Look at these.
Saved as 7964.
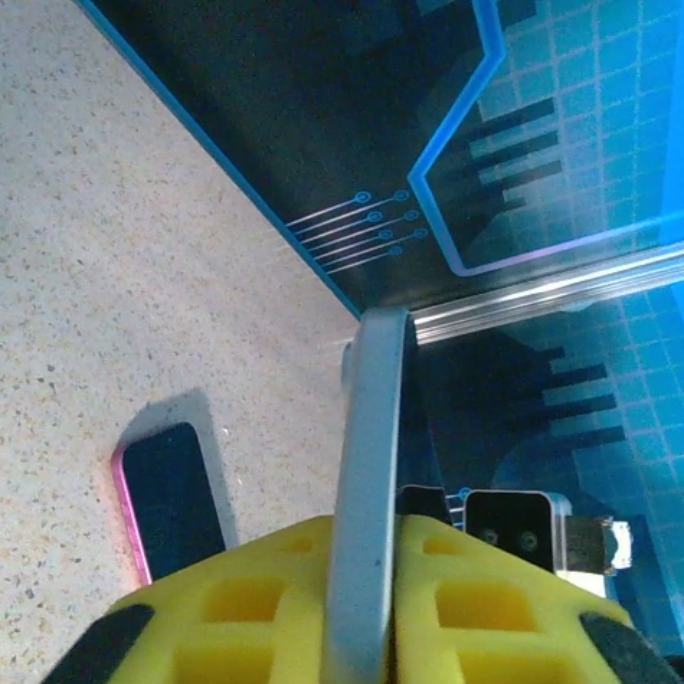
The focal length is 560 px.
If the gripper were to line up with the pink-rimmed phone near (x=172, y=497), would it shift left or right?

From what I can see, left.

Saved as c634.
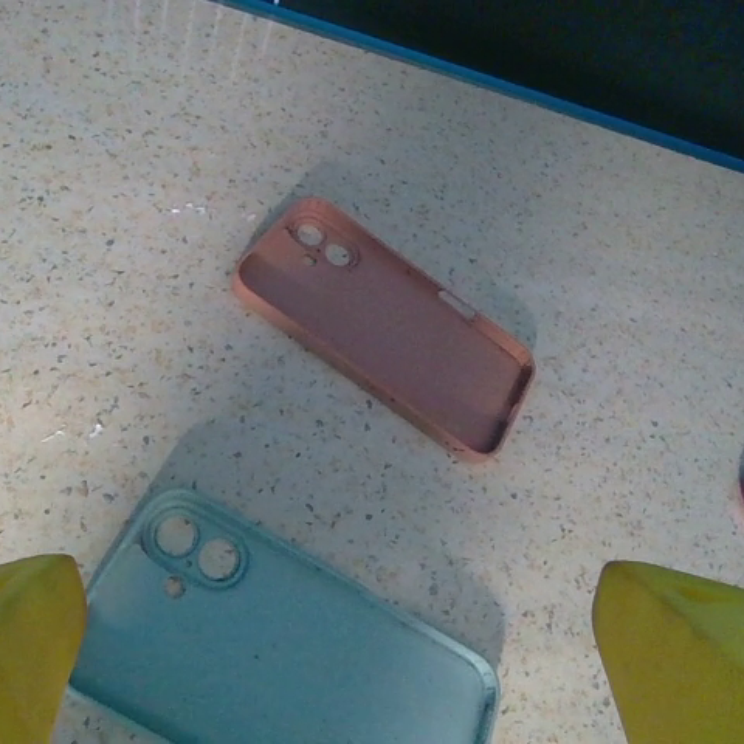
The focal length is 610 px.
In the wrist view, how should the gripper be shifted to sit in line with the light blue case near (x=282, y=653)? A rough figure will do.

Just 0.02 m left and 0.12 m down.

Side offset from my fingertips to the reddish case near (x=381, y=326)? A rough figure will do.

It comes to 0.02 m right.

